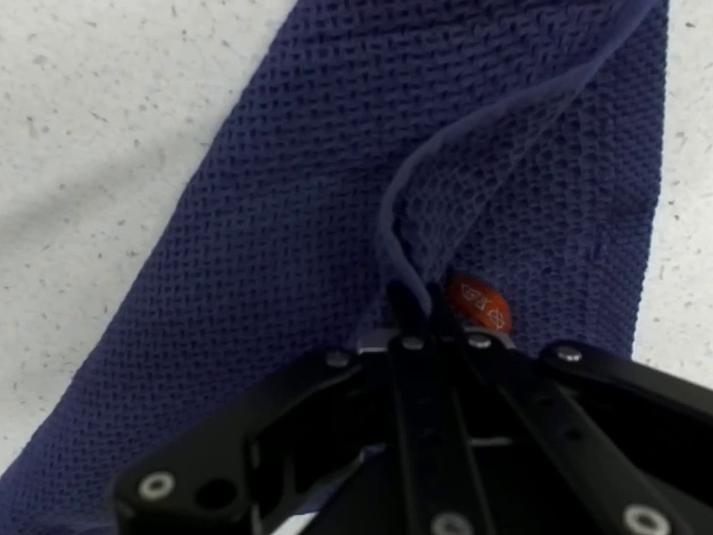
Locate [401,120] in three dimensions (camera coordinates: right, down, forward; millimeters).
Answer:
(14, -47, 175)

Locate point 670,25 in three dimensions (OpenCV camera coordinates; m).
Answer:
(0.098, -0.076, 0.177)

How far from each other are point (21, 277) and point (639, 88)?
236mm

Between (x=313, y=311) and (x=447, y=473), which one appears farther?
(x=313, y=311)

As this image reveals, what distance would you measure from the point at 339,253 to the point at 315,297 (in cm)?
1.8

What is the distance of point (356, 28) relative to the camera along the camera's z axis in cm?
16.6

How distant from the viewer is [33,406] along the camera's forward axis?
245 millimetres

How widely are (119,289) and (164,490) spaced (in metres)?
0.151

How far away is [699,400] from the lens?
106mm

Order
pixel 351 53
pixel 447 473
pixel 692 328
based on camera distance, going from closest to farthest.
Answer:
pixel 447 473
pixel 351 53
pixel 692 328

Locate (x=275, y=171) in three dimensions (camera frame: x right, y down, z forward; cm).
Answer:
(-2.7, -3.2, 17.7)

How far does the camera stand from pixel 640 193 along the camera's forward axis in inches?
7.52

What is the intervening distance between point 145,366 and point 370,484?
13.2 cm

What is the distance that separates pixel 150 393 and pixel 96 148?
9.1 centimetres

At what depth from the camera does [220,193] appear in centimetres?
17.9

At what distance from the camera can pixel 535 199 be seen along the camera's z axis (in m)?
0.189

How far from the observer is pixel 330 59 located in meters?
0.167

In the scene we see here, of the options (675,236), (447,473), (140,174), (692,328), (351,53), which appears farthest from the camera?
(692,328)

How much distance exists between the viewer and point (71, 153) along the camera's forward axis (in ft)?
0.613

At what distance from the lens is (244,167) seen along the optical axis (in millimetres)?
177

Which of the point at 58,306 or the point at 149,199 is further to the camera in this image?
the point at 58,306

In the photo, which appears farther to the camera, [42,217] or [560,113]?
[42,217]

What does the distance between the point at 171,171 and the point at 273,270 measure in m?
0.052
